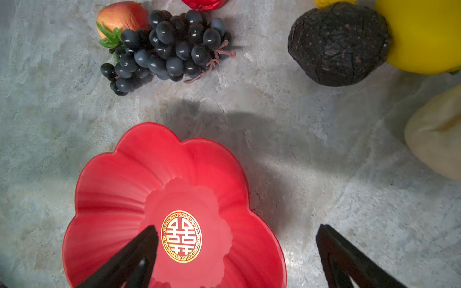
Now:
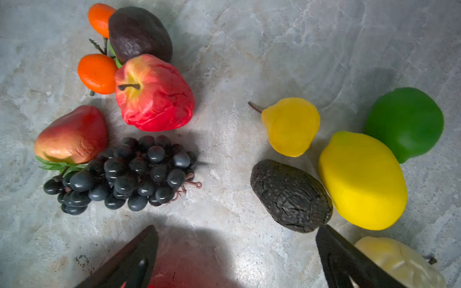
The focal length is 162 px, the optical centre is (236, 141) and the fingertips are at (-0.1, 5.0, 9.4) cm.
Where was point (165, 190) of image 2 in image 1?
[201, 48]
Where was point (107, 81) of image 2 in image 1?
out of view
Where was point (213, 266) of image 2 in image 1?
[243, 150]
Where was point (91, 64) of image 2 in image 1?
out of view
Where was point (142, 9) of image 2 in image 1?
out of view
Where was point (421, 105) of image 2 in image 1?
out of view
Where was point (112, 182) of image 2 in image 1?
[155, 29]
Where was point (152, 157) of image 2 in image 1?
[190, 20]
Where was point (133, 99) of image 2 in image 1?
out of view
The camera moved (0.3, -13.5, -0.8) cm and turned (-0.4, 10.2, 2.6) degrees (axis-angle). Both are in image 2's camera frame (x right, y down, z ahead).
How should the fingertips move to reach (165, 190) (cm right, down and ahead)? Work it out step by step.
Match in image 1: (201, 48)
Lens distortion: small
With the camera's turn undone = (201, 48) rotated by (0.4, -10.2, -2.6) degrees = (164, 43)
Shift in y = 43 - 190 = -147 px
Pixels from centre = 43 - 141 = -98 px
Depth = (focal length · move down - pixels from centre · move ahead) / shift = (162 · (-13.5) - (-98) · (-0.8)) / (-147) = (-2187 - 78.4) / (-147) = -2265.4 / (-147) = 15.4 cm
Right of the camera ≈ -6.8 cm
Down from the camera ≈ 4.4 cm
From the fingertips = (right, down, depth) - fingertips = (-6.8, 4.4, 15.4) - (-0.1, 5.0, 9.4) = (-6.7, -0.6, 6.0) cm
Between the fingers? no
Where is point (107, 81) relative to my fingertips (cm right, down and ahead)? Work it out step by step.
Match in image 1: out of view, so can't triangulate
Estimated depth ≈ 19.2 cm
Right of the camera ≈ -15.4 cm
Down from the camera ≈ -6.7 cm
From the fingertips = (right, down, depth) - fingertips = (-15.4, -6.7, 19.2) - (-0.1, 5.0, 9.4) = (-15.3, -11.7, 9.8) cm
Between the fingers? no
